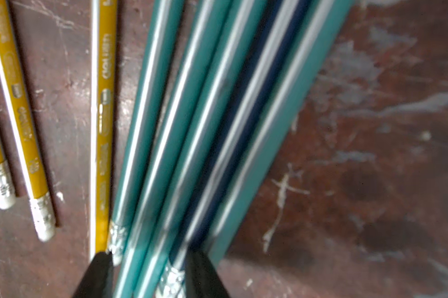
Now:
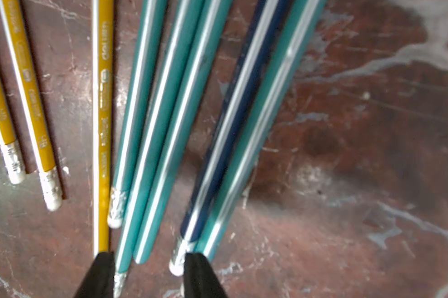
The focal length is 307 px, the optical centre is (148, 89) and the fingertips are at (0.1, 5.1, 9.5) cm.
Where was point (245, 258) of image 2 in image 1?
out of view
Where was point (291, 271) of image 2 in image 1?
out of view
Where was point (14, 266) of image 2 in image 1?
[3, 292]
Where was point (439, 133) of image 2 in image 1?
out of view
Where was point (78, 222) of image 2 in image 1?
[73, 253]
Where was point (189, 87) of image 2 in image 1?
[205, 114]
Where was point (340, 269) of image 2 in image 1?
out of view
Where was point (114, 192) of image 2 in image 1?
[113, 227]
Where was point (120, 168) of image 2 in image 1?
[121, 200]
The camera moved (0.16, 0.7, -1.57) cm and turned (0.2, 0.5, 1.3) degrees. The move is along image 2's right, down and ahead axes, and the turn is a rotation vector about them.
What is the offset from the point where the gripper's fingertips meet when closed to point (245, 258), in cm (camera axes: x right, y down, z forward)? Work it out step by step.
Match in image 1: out of view, so can't triangulate
Depth ≈ 11.8 cm
Right of the camera ≈ 3.7 cm
Down from the camera ≈ 6.1 cm
Offset = (right, down, depth) − fingertips = (3.7, 6.1, 11.8) − (0.1, 5.1, 9.5) = (3.6, 1.0, 2.3) cm
Between the fingers? no
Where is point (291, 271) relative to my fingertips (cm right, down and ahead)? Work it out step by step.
Match in image 1: out of view, so can't triangulate
Depth ≈ 11.3 cm
Right of the camera ≈ 5.3 cm
Down from the camera ≈ 6.3 cm
Offset = (right, down, depth) − fingertips = (5.3, 6.3, 11.3) − (0.1, 5.1, 9.5) = (5.2, 1.2, 1.8) cm
Between the fingers? no
